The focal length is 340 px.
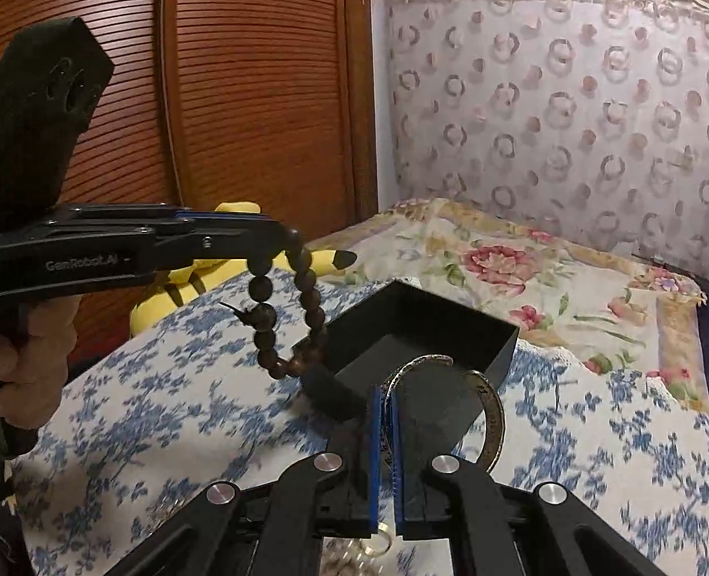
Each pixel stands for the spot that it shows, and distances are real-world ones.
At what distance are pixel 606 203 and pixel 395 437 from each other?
203.9 cm

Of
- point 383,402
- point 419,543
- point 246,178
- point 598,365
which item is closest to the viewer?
point 383,402

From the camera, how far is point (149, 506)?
0.618 feet

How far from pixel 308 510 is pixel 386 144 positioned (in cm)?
238.4

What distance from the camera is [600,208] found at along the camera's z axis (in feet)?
5.013

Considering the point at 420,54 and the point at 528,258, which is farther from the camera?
the point at 420,54

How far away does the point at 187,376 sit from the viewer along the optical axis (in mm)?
314

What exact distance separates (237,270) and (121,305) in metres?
0.406

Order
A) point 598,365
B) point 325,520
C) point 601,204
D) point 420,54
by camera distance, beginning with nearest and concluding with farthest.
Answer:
point 325,520 < point 598,365 < point 601,204 < point 420,54

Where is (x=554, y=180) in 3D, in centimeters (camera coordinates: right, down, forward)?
(111.8, -63.5, 164.3)

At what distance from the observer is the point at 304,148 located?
1141 millimetres

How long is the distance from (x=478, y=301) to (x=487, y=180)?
1.350 m

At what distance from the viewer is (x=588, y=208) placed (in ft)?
5.187

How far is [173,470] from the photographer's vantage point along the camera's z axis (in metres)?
0.219

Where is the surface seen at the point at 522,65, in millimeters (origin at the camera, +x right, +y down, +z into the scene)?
(889, -1264, 1445)

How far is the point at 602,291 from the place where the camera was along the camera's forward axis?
85.8cm

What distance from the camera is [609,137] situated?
1.324 m

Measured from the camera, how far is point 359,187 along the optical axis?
57.13 inches

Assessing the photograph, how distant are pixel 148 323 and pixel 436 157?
1958 mm

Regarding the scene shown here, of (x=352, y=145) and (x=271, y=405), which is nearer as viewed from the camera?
(x=271, y=405)

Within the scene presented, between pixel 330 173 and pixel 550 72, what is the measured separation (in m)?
1.359

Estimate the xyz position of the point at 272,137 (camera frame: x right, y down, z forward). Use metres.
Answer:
(-0.272, -0.486, 1.014)
